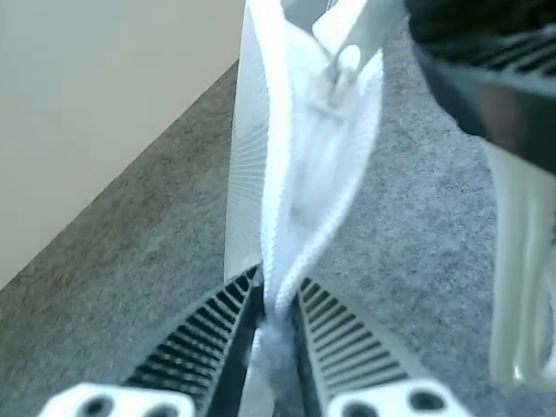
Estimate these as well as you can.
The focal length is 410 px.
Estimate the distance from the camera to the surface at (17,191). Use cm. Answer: 37.4
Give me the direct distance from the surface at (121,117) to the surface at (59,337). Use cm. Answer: 20.7
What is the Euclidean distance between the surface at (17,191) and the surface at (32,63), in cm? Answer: 11.3
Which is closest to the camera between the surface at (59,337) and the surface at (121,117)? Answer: surface at (59,337)
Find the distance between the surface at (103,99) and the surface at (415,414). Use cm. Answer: 39.5
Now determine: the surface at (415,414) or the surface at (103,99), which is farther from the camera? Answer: surface at (103,99)
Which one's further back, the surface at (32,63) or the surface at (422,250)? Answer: surface at (32,63)
